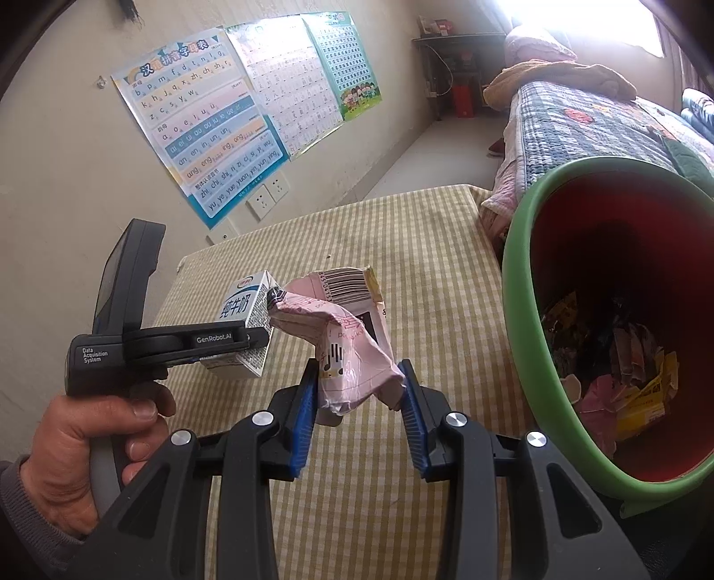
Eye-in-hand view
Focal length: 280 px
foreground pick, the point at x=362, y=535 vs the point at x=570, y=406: The point at x=570, y=406
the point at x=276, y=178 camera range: 85.7 centimeters
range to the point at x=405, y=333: 23.9 centimeters
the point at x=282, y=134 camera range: 81.7 centimeters
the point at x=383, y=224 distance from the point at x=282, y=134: 74.3 centimeters
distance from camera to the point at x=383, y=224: 34.5 centimeters
